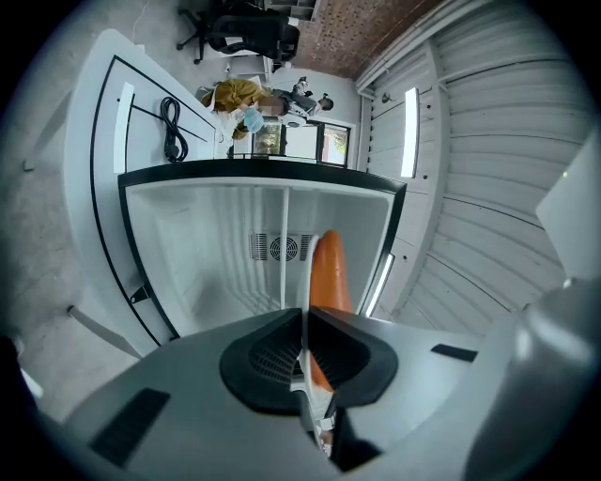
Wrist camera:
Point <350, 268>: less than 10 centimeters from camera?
No
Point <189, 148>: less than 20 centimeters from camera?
No
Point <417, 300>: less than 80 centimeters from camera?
No
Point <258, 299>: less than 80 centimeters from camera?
Yes
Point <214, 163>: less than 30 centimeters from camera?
Yes
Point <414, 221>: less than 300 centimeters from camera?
Yes
